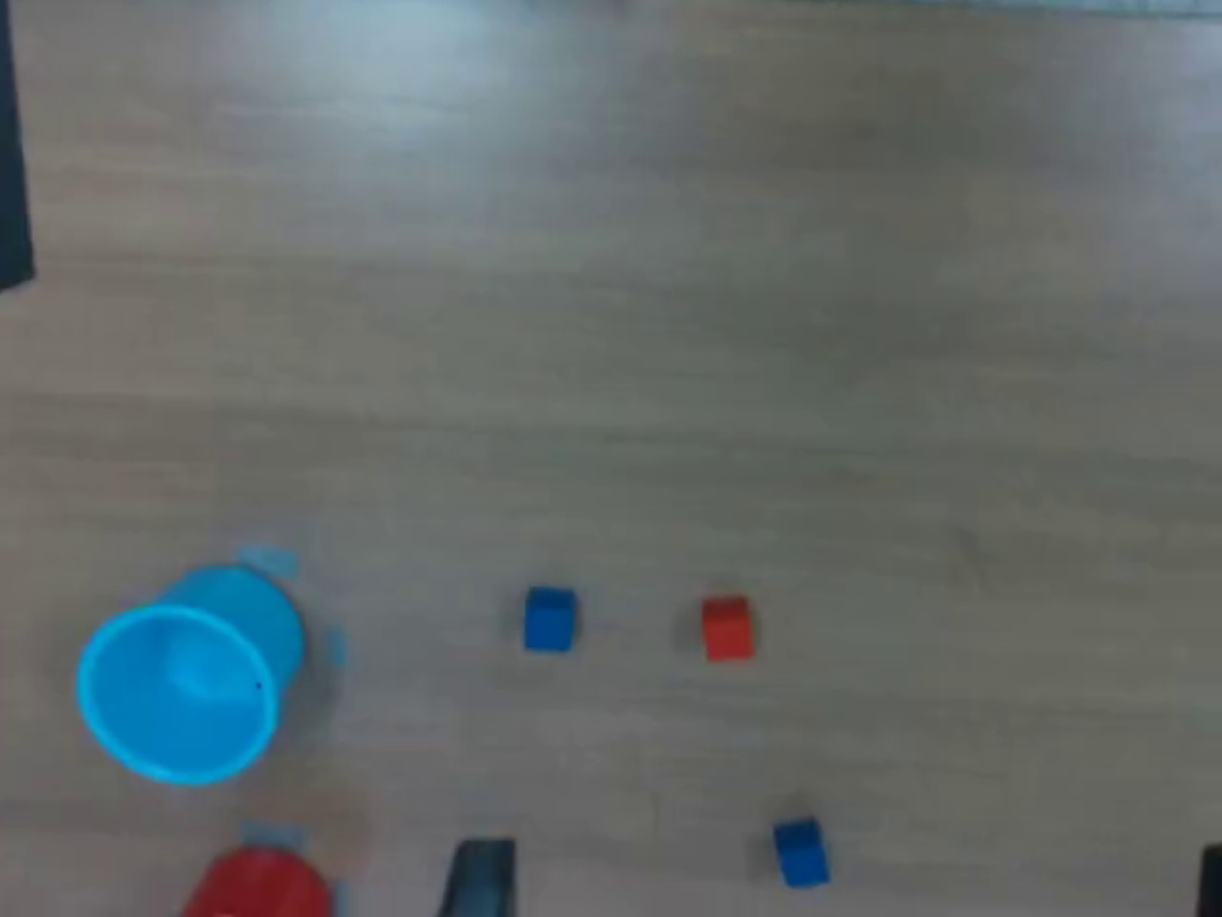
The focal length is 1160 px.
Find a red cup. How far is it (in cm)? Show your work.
Pixel: (252, 879)
Edges: (201, 881), (325, 881)
Size in pixels = 325 - 201 = 124 px
Physical size ≈ 6.9 cm
Depth = focal length × physical size / size in pixels = 1160 × 6.9 / 124 = 64.5 cm
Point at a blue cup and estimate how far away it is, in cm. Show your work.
Pixel: (184, 677)
Edges: (155, 603), (249, 765)
Size in pixels = √((249 - 155)² + (765 - 603)²) = 187 px
Physical size ≈ 9.5 cm
Depth = focal length × physical size / size in pixels = 1160 × 9.5 / 187 = 58.9 cm
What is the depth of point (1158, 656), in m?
0.635
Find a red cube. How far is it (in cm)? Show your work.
Pixel: (728, 612)
Edges: (728, 597), (728, 660)
Size in pixels = 660 - 597 = 63 px
Physical size ≈ 3.4 cm
Depth = focal length × physical size / size in pixels = 1160 × 3.4 / 63 = 62.6 cm
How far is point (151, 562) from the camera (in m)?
0.640
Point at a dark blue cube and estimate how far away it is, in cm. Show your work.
Pixel: (548, 631)
Edges: (548, 652), (552, 587)
Size in pixels = √((552 - 548)² + (652 - 587)²) = 65 px
Physical size ≈ 3.6 cm
Depth = focal length × physical size / size in pixels = 1160 × 3.6 / 65 = 64.2 cm
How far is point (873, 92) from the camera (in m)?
0.551
